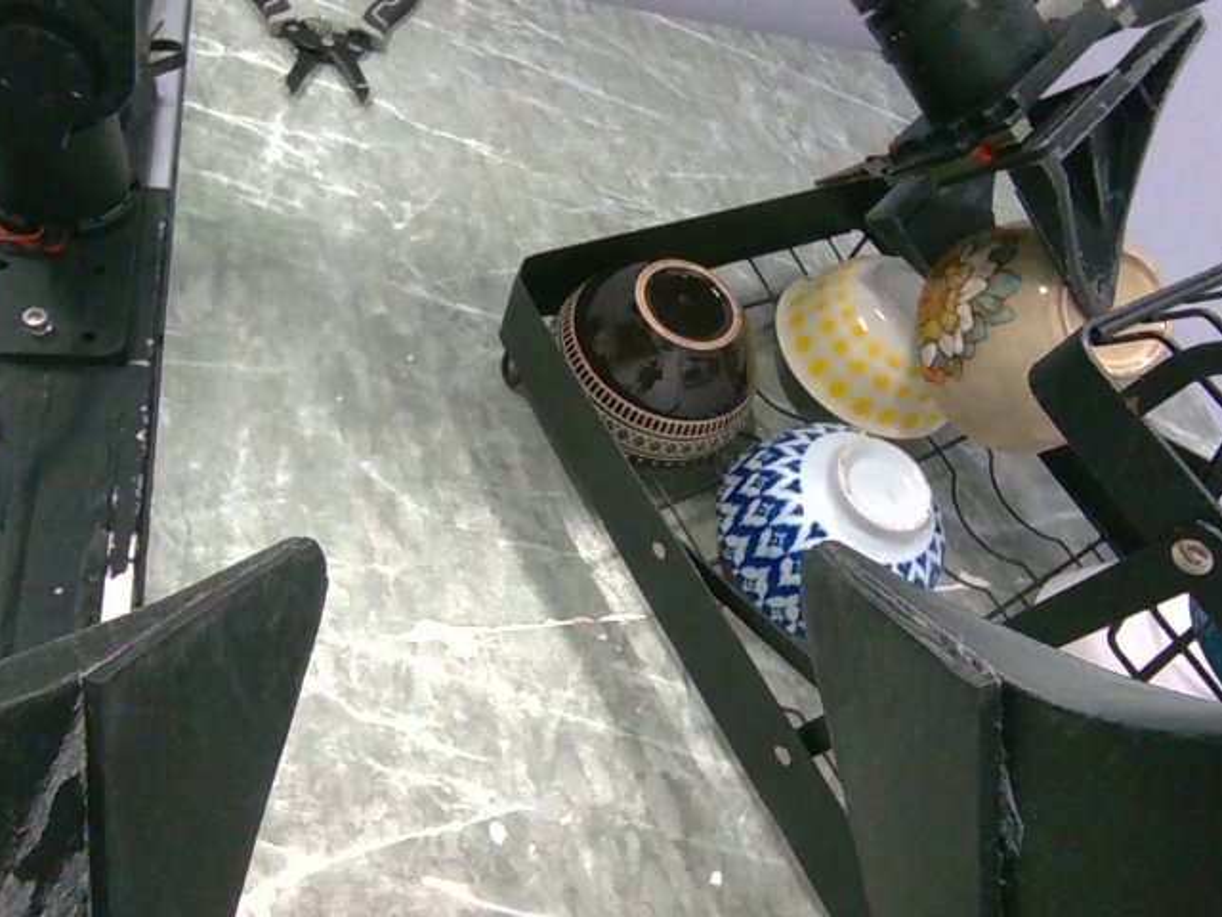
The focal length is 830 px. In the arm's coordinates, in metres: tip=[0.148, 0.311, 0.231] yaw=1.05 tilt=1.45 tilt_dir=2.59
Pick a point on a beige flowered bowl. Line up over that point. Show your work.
Beige flowered bowl: at (997, 314)
Going straight down, the gripper lands at: (425, 793)
Offset right in the image ~ 0.216 m
Offset up in the image ~ 0.187 m
Image right, in the arm's axes = (cos(yaw), sin(yaw)) = (cos(1.05), sin(1.05)) = (0.498, 0.867)
Image up, in the arm's axes = (-sin(yaw), cos(yaw)) = (-0.867, 0.498)
Move = offset right * image right + offset up * image up = 0.216 * (0.498, 0.867) + 0.187 * (-0.867, 0.498) = (-0.055, 0.280) m
Target = tip + move = (0.148, 0.311) + (-0.055, 0.280) = (0.093, 0.591) m
Length of the move = sqrt((-0.055)**2 + 0.280**2) = 0.285 m
Lined up to begin with (within 0.02 m)? 0.285 >= 0.02, so no
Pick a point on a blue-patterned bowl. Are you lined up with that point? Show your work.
Blue-patterned bowl: at (829, 486)
Going straight down, the gripper lands at: (425, 793)
Offset right in the image ~ 0.158 m
Offset up in the image ~ 0.126 m
Image right, in the arm's axes = (cos(yaw), sin(yaw)) = (cos(1.05), sin(1.05)) = (0.498, 0.867)
Image up, in the arm's axes = (-sin(yaw), cos(yaw)) = (-0.867, 0.498)
Move = offset right * image right + offset up * image up = 0.158 * (0.498, 0.867) + 0.126 * (-0.867, 0.498) = (-0.031, 0.200) m
Target = tip + move = (0.148, 0.311) + (-0.031, 0.200) = (0.117, 0.511) m
Length of the move = sqrt((-0.031)**2 + 0.200**2) = 0.202 m
Lined up (within 0.02 m)? 0.202 >= 0.02, so no
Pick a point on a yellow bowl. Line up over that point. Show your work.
Yellow bowl: at (844, 314)
Going straight down, the gripper lands at: (425, 793)
Offset right in the image ~ 0.194 m
Offset up in the image ~ 0.247 m
Image right, in the arm's axes = (cos(yaw), sin(yaw)) = (cos(1.05), sin(1.05)) = (0.498, 0.867)
Image up, in the arm's axes = (-sin(yaw), cos(yaw)) = (-0.867, 0.498)
Move = offset right * image right + offset up * image up = 0.194 * (0.498, 0.867) + 0.247 * (-0.867, 0.498) = (-0.118, 0.291) m
Target = tip + move = (0.148, 0.311) + (-0.118, 0.291) = (0.030, 0.602) m
Length of the move = sqrt((-0.118)**2 + 0.291**2) = 0.314 m
Lined up to begin with (within 0.02 m)? 0.314 >= 0.02, so no
